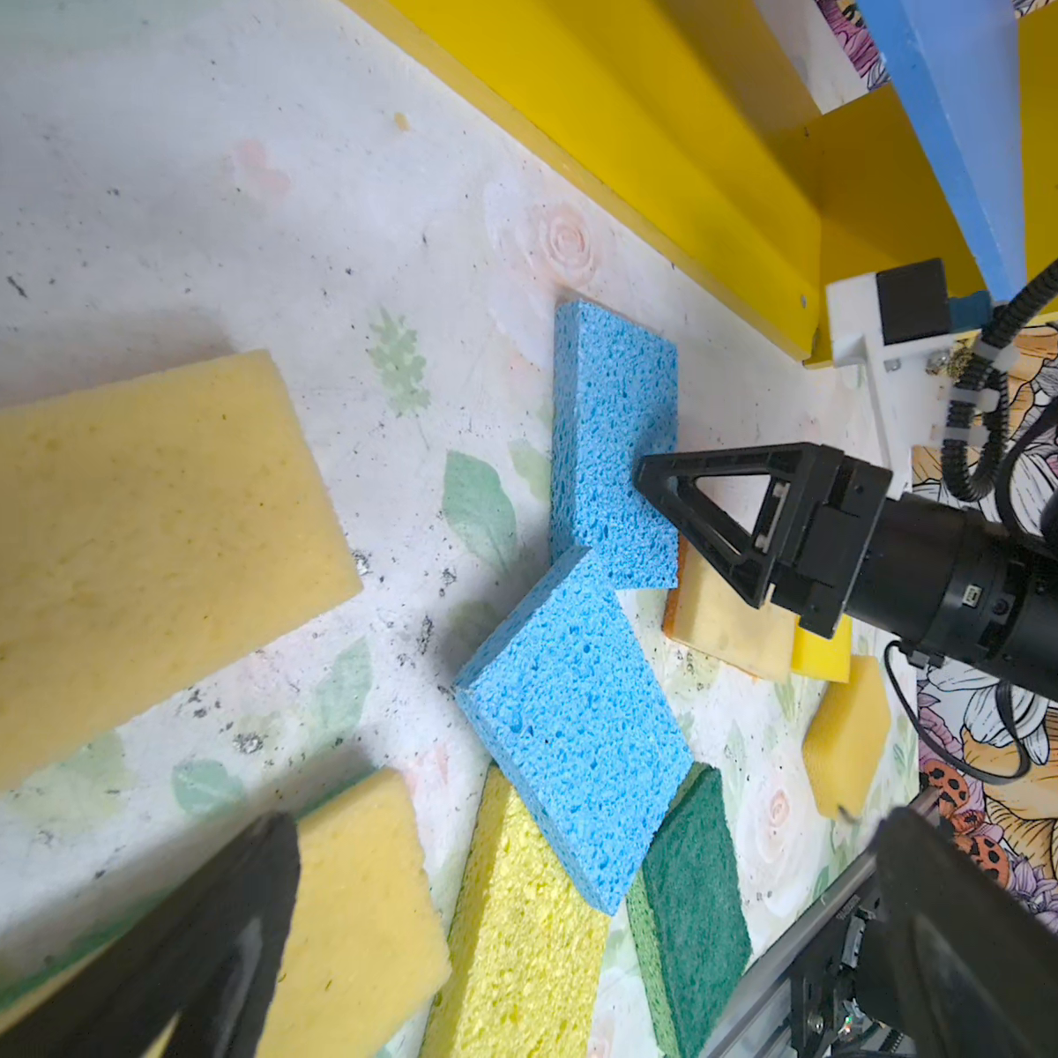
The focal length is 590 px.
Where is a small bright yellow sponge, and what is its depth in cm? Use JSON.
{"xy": [854, 721], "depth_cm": 46.2}
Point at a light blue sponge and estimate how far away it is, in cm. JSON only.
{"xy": [561, 699], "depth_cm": 22.7}
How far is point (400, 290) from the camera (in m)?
0.21
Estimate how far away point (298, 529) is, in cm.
16.5
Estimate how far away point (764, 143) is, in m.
0.41
